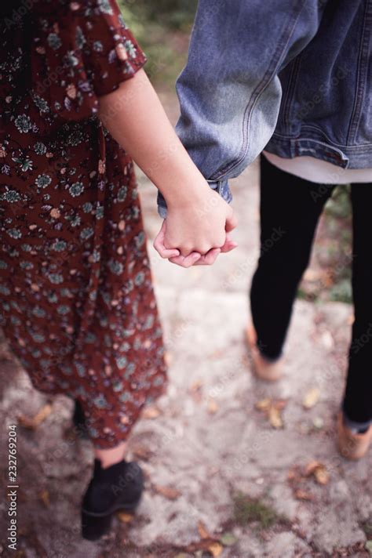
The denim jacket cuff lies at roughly 106 cm from the camera.
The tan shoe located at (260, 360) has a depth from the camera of 162 cm.
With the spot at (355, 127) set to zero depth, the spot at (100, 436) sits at 22 cm.
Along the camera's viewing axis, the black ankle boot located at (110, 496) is 136 cm out.
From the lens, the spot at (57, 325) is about 125 cm away.
